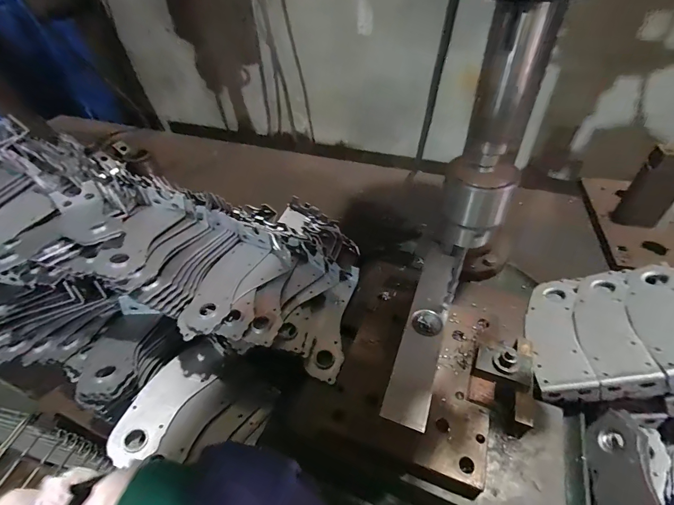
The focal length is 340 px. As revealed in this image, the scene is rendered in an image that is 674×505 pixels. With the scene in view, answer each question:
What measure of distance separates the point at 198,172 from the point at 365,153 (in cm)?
67.7

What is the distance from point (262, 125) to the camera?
1.397 metres

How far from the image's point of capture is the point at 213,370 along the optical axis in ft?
1.608

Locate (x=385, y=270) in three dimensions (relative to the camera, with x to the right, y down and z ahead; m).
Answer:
(0.082, 0.031, 0.578)

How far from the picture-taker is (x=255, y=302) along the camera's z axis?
472 mm

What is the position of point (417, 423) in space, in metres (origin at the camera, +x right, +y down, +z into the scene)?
(0.070, 0.148, 0.296)

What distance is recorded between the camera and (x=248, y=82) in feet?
4.511

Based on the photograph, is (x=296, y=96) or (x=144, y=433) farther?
(x=296, y=96)

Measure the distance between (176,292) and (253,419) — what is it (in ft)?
0.654

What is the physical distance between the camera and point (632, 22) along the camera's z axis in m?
0.840

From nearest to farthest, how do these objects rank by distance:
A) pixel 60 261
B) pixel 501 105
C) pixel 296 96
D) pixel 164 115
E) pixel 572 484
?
pixel 501 105, pixel 572 484, pixel 60 261, pixel 296 96, pixel 164 115

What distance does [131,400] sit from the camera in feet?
1.403

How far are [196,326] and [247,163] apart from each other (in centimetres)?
73.0

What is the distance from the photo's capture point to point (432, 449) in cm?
36.1

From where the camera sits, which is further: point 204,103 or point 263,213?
point 204,103

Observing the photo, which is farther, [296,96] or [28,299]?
[296,96]

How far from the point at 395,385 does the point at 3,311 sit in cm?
58.7

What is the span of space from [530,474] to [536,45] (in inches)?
15.78

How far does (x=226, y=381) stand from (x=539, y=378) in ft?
1.354

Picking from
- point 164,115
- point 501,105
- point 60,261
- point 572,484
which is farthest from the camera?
point 164,115

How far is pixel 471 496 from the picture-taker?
1.149 feet

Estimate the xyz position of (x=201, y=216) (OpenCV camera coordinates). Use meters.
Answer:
(-0.214, -0.056, 0.539)

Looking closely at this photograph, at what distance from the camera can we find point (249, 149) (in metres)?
1.037
